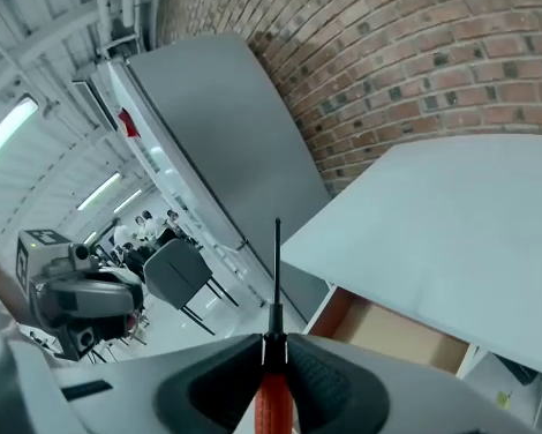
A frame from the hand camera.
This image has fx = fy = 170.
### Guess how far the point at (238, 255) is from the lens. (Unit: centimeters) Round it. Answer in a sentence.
The point at (238, 255) lies at roughly 69 centimetres from the camera.

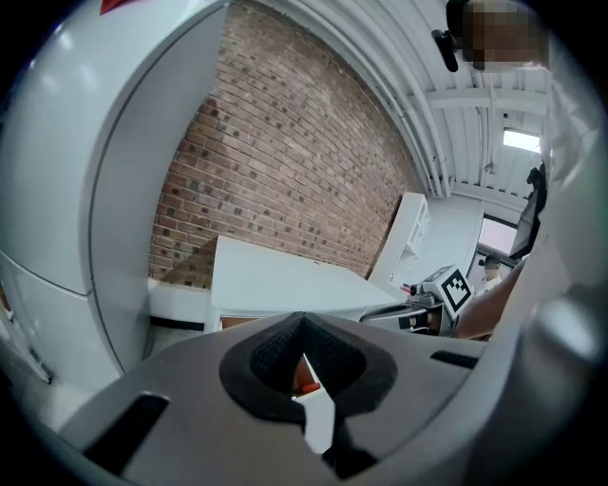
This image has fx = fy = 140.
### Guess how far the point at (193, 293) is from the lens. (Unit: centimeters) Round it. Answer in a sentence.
The point at (193, 293) lies at roughly 76 centimetres from the camera.

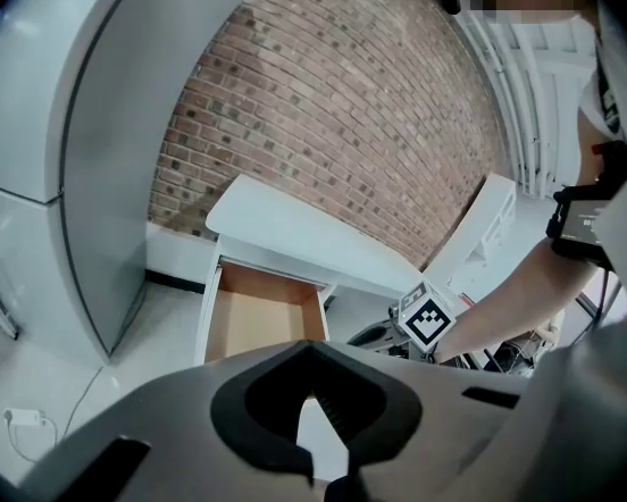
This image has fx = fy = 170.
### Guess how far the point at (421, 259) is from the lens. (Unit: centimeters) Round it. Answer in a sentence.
The point at (421, 259) lies at roughly 155 centimetres from the camera.

